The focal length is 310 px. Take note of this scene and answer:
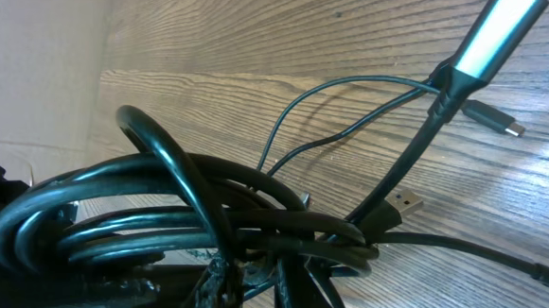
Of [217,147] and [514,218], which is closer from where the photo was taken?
[514,218]

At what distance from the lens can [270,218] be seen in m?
0.08

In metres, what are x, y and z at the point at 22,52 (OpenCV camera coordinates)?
(-0.587, -0.237, 0.682)

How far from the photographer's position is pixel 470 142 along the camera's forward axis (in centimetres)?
19.1

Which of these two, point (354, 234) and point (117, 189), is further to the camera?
point (354, 234)

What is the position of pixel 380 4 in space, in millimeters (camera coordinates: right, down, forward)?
(83, -119, 242)

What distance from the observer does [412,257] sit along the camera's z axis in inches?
8.21

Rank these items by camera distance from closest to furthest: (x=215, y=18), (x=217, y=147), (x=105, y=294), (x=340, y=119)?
(x=105, y=294), (x=340, y=119), (x=217, y=147), (x=215, y=18)

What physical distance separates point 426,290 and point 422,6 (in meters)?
0.19

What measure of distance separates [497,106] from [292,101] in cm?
16.2

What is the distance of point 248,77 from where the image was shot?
34.9 centimetres

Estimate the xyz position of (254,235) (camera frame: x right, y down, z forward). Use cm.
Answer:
(-0.5, 2.1, 7.9)

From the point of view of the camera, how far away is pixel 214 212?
67 mm

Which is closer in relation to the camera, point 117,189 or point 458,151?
point 117,189

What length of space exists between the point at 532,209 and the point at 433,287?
0.07 meters

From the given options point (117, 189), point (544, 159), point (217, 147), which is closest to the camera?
point (117, 189)

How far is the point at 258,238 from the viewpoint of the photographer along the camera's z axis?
3.11 inches

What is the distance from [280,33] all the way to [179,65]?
22.1 centimetres

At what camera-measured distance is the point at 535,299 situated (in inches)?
6.49

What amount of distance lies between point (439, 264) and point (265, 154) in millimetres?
178

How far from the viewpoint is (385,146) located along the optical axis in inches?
8.99

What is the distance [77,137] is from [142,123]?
0.88 metres

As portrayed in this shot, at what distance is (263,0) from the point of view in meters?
0.34
